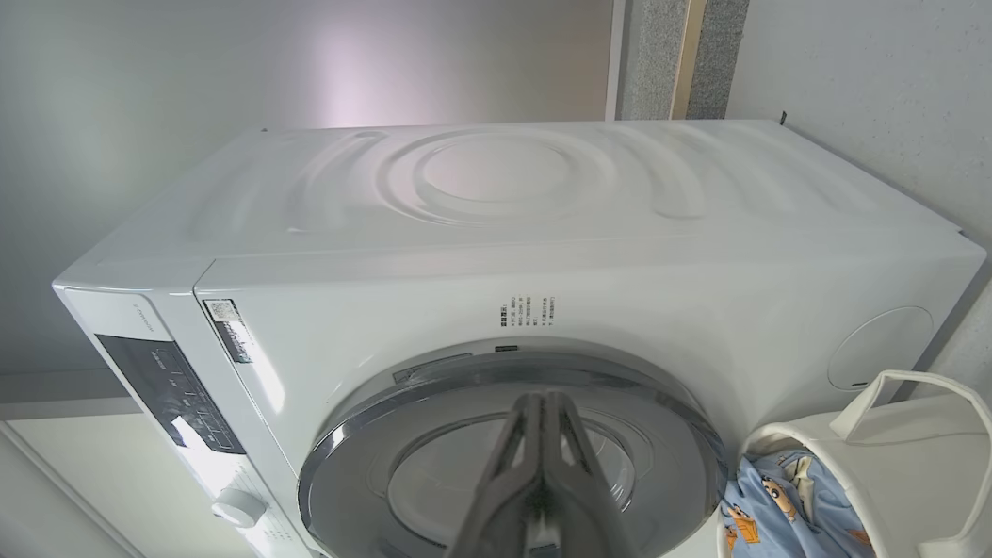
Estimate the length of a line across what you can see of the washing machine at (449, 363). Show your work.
Actual size: about 82.6 cm
Opposite edges: (116, 371), (921, 352)
Size in pixels = sqrt((921 - 116)^2 + (371 - 352)^2) = 805 px
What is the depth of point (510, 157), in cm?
59.1
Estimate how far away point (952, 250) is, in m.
0.42
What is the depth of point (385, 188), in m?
0.51
